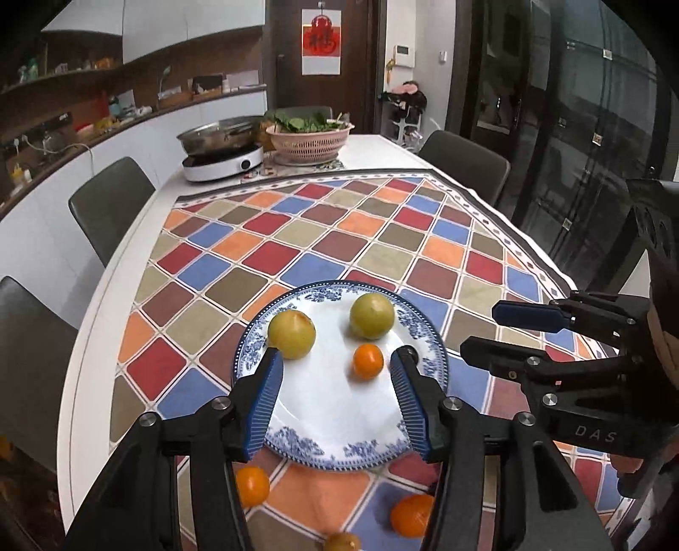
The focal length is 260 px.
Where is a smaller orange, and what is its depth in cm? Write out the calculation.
Position in the image: (368, 360)
Edge pixels: (368, 343), (368, 379)
Span in the image = 379 − 343 = 36 px
True span ≈ 3.4 cm
Depth = focal length × true span ÷ span in the image = 260 × 3.4 ÷ 36 = 24.6 cm
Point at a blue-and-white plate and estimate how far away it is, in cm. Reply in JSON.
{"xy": [331, 421], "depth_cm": 21.4}
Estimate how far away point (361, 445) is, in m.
0.193
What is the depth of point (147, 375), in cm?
23.3
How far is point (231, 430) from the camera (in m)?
0.073
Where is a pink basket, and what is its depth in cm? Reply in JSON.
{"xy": [314, 146], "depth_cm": 60.6}
